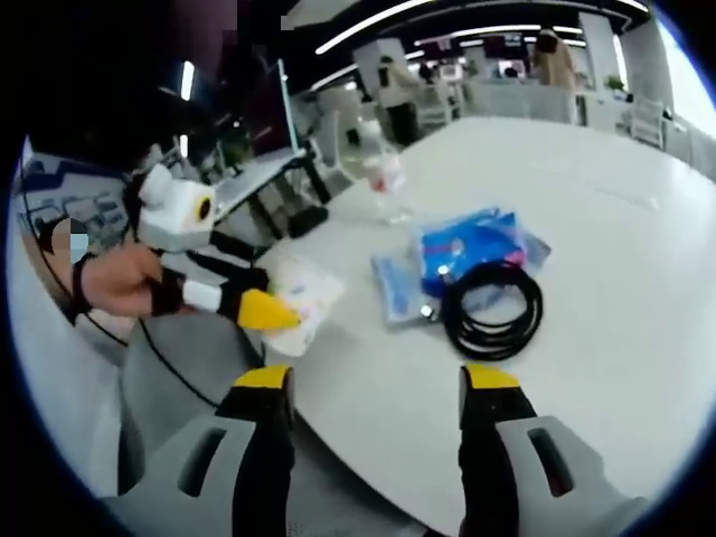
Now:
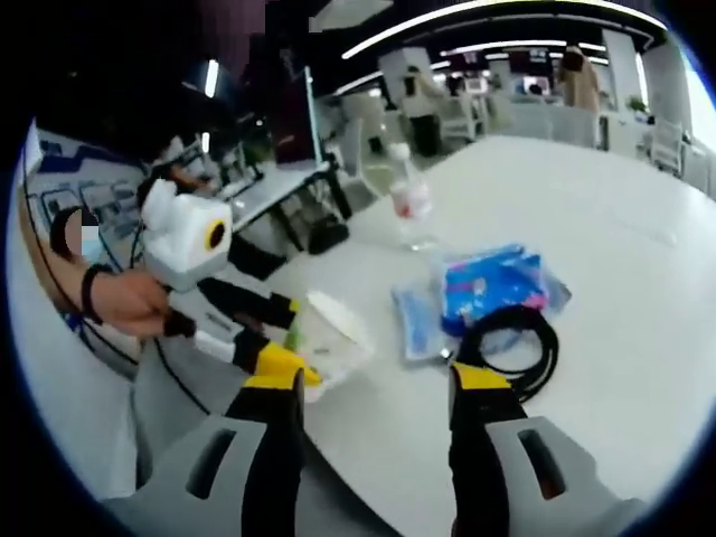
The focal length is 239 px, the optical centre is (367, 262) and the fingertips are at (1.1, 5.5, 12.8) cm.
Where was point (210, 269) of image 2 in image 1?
[196, 242]
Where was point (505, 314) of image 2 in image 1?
[484, 272]
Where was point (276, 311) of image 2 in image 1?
[259, 278]
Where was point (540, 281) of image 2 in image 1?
[518, 238]
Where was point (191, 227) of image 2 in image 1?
[185, 196]
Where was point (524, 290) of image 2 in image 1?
[501, 247]
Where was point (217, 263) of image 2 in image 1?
[202, 240]
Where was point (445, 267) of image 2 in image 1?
[422, 232]
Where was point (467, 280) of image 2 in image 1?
[444, 242]
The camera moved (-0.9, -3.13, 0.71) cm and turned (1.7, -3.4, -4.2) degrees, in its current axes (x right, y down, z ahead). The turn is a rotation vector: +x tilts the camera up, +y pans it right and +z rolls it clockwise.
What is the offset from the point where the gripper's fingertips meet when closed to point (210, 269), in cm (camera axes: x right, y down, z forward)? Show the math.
In image 1: (196, 242)
Lens distortion: too large to triangulate
Depth by eye ≈ 17.2 cm
Right of the camera ≈ -13.4 cm
Down from the camera ≈ 0.5 cm
From the fingertips = (right, down, depth) - fingertips = (-13.4, 0.5, 17.2) - (1.1, 5.5, 12.8) = (-14.5, -5.0, 4.4) cm
Is that point where the fingertips would close? no
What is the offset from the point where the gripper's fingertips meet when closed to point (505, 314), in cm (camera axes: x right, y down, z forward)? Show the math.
In image 1: (484, 272)
Lens distortion: too large to triangulate
Depth by eye ≈ 22.2 cm
Right of the camera ≈ 14.8 cm
Down from the camera ≈ 5.6 cm
From the fingertips = (right, down, depth) - fingertips = (14.8, 5.6, 22.2) - (1.1, 5.5, 12.8) = (13.7, 0.1, 9.4) cm
Is that point where the fingertips would close? no
